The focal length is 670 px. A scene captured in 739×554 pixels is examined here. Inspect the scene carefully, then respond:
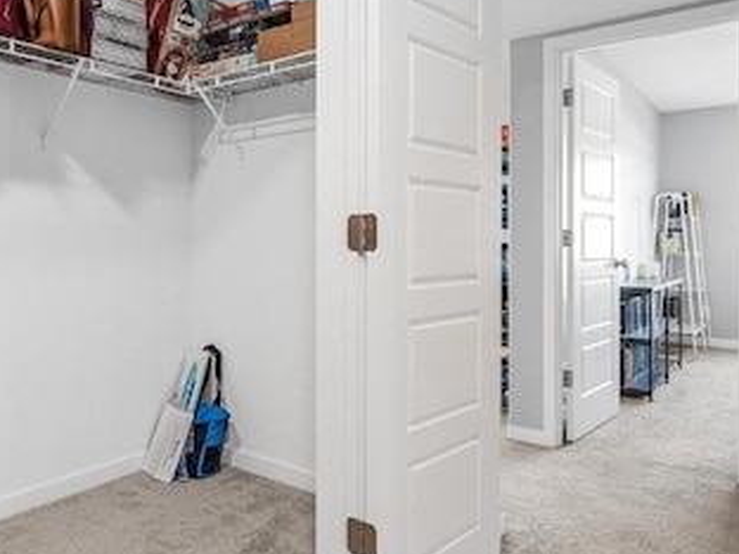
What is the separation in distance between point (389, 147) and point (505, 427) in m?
2.68

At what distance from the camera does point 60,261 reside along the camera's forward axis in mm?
2628

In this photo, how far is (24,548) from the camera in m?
2.24

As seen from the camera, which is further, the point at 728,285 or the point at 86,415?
the point at 728,285

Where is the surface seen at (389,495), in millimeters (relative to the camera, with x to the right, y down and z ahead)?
(37, 534, 1698)

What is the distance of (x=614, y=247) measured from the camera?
444 centimetres

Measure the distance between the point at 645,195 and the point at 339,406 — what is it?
620cm

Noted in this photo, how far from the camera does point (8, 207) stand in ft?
7.95

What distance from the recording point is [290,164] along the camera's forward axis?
292cm

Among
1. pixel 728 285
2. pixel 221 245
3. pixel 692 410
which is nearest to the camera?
pixel 221 245

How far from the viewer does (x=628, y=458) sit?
11.7ft

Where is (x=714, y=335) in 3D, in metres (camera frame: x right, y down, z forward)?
(3.46, 0.57, 7.39)

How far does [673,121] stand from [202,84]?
618 cm

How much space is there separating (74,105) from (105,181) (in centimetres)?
34

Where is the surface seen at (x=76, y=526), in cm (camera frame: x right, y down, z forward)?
(-109, 92, 242)

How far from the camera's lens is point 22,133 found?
8.05ft

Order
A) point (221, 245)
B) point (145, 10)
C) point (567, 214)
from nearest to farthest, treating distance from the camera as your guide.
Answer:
point (145, 10) → point (221, 245) → point (567, 214)

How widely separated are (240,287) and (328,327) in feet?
4.79

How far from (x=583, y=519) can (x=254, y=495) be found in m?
1.30

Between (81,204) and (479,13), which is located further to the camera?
(81,204)

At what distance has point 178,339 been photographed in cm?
320

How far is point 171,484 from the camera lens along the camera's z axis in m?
2.87

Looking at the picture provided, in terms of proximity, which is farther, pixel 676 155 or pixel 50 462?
pixel 676 155
